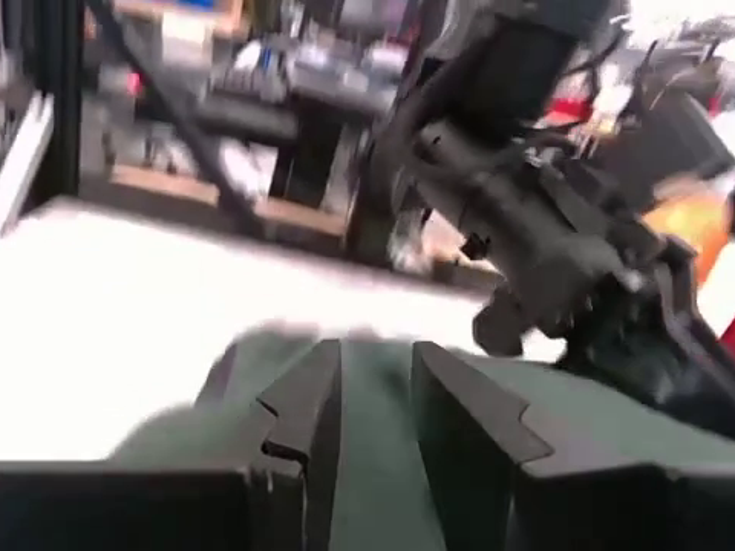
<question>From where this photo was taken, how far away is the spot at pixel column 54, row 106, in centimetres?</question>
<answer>48 cm</answer>
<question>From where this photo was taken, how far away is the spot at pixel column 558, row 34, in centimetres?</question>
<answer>23 cm</answer>
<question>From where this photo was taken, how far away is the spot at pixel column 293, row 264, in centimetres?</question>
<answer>55 cm</answer>
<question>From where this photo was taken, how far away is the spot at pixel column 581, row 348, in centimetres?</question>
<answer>22 cm</answer>
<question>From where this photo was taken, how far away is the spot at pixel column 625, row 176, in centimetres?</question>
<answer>25 cm</answer>
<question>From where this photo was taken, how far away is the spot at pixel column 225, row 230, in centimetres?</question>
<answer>56 cm</answer>
